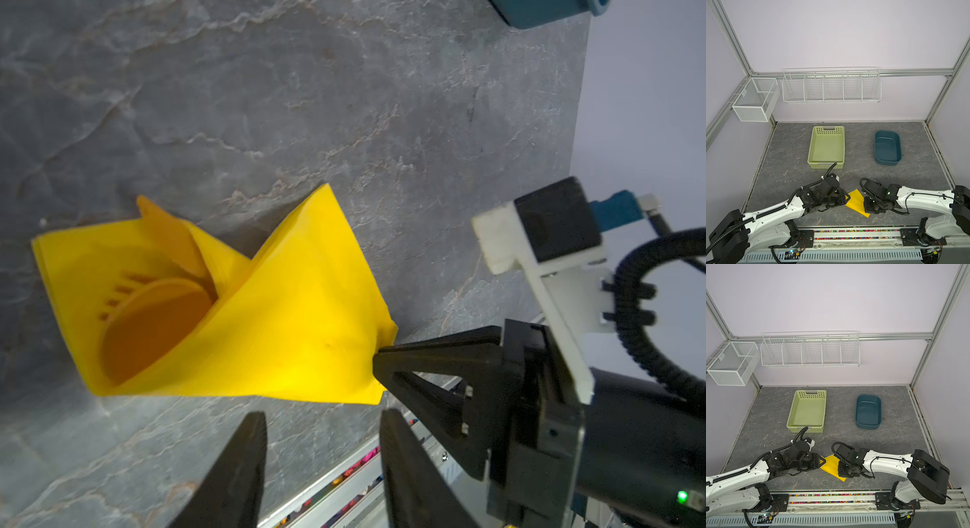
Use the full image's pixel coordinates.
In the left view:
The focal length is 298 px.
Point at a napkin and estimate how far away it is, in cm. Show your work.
Pixel: (283, 328)
Edges: (54, 313), (380, 292)
Apparent span = √((380 − 54)² + (313 − 292)²) = 327 px
Physical span ≈ 16.8 cm
Distance from the camera = focal length × physical span ÷ apparent span = 298 × 16.8 ÷ 327 = 15.3 cm
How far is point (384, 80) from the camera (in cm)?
19.1
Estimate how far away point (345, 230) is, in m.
0.181
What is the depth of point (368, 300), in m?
0.198
